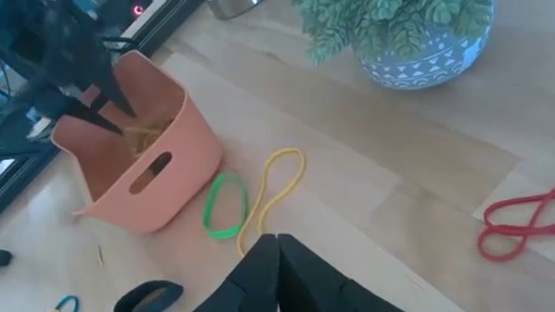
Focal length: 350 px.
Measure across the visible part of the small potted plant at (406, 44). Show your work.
Actual size ~ 11.6 cm
Endpoints: (311, 44), (484, 44)
Size in pixels = 484 - 311 = 173 px
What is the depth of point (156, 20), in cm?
58.7
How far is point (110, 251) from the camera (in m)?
0.374
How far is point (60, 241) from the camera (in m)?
0.436
